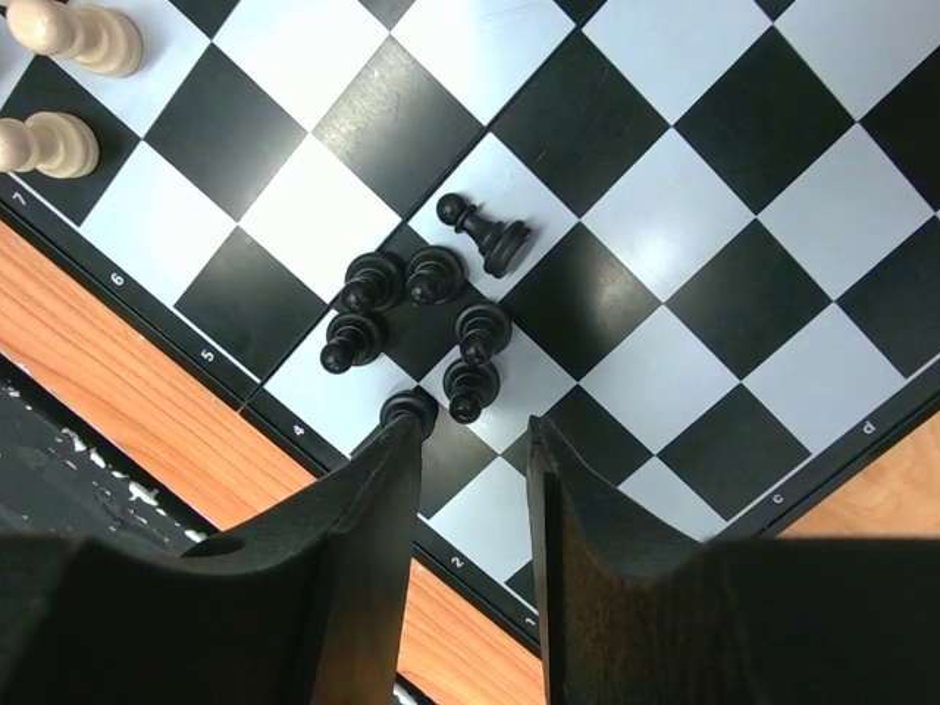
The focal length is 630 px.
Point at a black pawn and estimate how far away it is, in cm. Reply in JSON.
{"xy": [501, 238], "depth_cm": 15.4}
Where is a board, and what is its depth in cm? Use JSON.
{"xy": [808, 176], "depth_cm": 15.6}
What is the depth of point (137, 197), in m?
0.17
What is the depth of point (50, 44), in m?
0.13
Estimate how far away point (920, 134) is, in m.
0.15
